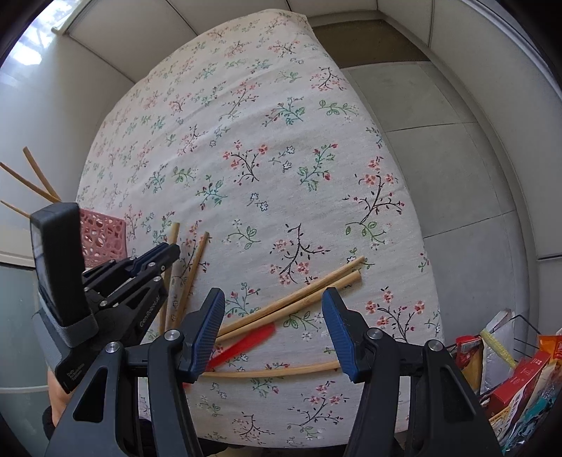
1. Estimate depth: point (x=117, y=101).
0.619 metres.
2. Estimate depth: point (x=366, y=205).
0.178 metres.
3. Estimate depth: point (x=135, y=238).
0.273 metres.
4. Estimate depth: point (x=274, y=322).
0.193 metres.
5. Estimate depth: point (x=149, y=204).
0.271 metres.
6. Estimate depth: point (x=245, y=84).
0.250 metres.
